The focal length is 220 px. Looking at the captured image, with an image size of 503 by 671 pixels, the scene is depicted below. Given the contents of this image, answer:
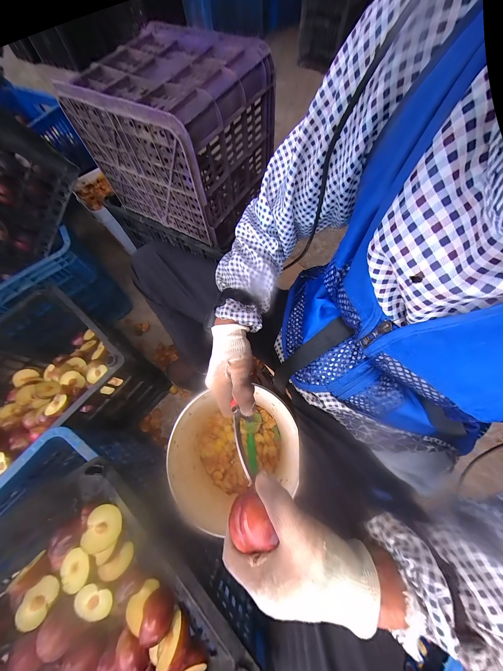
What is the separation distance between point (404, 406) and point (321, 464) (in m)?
0.134

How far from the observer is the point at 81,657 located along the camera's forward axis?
1.050ft

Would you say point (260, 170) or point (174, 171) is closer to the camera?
point (174, 171)

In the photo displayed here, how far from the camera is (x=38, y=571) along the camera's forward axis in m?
0.343

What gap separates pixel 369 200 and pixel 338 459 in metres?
0.307

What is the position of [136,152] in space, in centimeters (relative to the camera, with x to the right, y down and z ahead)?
(-24.1, -38.3, 46.3)

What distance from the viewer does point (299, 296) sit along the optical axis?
418 mm

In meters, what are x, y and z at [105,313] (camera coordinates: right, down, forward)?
(-0.488, -0.074, 0.739)

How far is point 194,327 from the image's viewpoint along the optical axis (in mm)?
516

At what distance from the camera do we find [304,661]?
0.239 m

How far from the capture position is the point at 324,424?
0.346 metres

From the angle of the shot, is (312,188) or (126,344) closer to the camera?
(312,188)

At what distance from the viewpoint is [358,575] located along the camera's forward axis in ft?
0.573

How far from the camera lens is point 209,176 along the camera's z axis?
1.575 ft

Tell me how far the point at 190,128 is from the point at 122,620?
2.749ft

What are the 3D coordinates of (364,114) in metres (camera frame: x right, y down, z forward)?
(0.085, -0.165, 0.165)

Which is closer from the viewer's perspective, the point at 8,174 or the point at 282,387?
the point at 282,387

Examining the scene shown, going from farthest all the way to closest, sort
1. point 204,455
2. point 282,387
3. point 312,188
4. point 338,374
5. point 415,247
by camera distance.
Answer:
point 204,455, point 282,387, point 338,374, point 312,188, point 415,247

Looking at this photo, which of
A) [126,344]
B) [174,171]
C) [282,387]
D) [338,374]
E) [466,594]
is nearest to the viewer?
[466,594]

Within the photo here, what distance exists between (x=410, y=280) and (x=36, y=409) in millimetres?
788

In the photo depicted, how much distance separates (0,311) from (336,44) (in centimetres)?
228.0

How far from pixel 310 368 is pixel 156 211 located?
1.972ft

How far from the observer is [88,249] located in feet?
2.589
